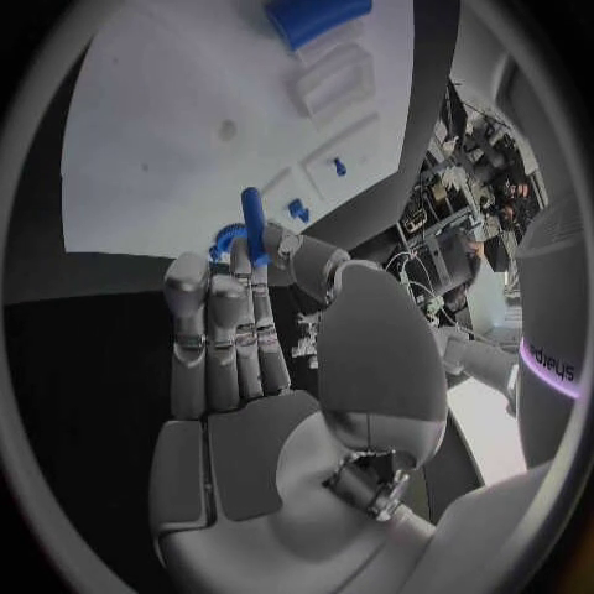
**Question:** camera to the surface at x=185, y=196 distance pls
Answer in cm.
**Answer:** 14.9

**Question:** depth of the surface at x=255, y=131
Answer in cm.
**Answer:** 12.6

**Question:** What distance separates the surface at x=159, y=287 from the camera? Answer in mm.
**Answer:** 283

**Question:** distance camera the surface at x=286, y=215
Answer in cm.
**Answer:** 28.3

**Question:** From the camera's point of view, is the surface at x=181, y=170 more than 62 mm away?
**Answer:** Yes

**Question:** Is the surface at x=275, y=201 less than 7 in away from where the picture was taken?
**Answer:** No

